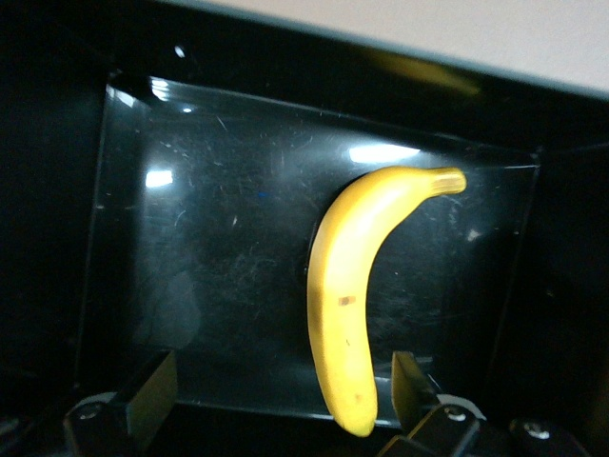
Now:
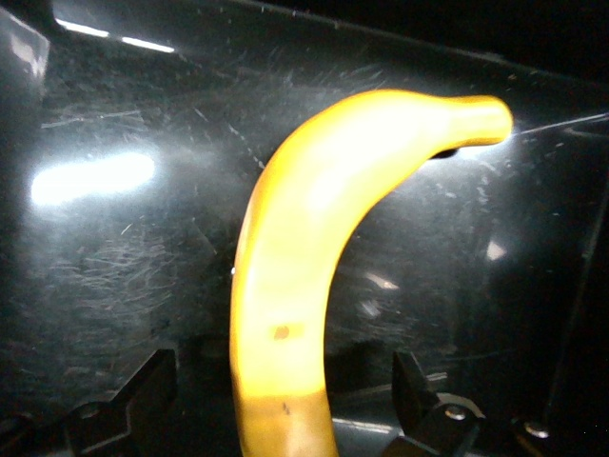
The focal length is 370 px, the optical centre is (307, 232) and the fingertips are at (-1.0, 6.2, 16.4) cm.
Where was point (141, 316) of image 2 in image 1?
[249, 298]
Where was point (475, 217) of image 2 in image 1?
[448, 232]
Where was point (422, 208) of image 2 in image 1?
[416, 228]
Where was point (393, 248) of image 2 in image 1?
[400, 252]
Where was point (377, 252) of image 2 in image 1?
[390, 255]
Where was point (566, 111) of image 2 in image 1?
[501, 166]
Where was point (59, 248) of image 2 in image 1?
[200, 260]
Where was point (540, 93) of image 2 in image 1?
[485, 157]
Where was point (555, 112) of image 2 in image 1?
[494, 167]
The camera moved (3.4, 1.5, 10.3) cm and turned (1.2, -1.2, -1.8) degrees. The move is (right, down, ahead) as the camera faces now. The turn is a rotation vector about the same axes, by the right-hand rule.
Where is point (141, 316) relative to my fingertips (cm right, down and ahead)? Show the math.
Same point in image 1: (249, 298)
Lens distortion: small
With the camera's turn undone = (249, 298) rotated by (-1.2, 1.2, 1.8) degrees = (255, 304)
Parallax in x = 255 - 141 = 114 px
Pixels from centre = 255 - 307 = -52 px
Depth = (focal length · move right - pixels from centre · move ahead) / parallax = (370 · 3.4 - (-52) · 10.3) / 114 = (1258 - (-535.6)) / 114 = 1793.6 / 114 = 15.7 cm
Right of the camera = (x - centre x) · depth / focal length = (141 - 307) · 15.7 / 370 = -7.0 cm
Down from the camera = (y - centre y) · depth / focal length = (316 - 232) · 15.7 / 370 = 3.6 cm
Offset = (right, down, depth) - fingertips = (-7.0, 3.6, 15.7) - (-1.0, 6.2, 16.4) = (-6.0, -2.6, -0.7) cm
Between the fingers? no
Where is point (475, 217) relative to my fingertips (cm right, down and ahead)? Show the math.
Same point in image 1: (448, 232)
Lens distortion: small
With the camera's turn undone = (448, 232) rotated by (-1.2, 1.2, 1.8) degrees = (457, 244)
Parallax in y = 244 - 217 = 27 px
Pixels from centre = 244 - 232 = 12 px
Depth = (focal length · move down - pixels from centre · move ahead) / parallax = (370 · 1.5 - 12 · 10.3) / 27 = (555 - 123.6) / 27 = 431.4 / 27 = 16.0 cm
Right of the camera = (x - centre x) · depth / focal length = (475 - 307) · 16.0 / 370 = 7.3 cm
Down from the camera = (y - centre y) · depth / focal length = (217 - 232) · 16.0 / 370 = -0.6 cm
Offset = (right, down, depth) - fingertips = (7.3, -0.6, 16.0) - (-1.0, 6.2, 16.4) = (8.3, -6.8, -0.4) cm
Between the fingers? no
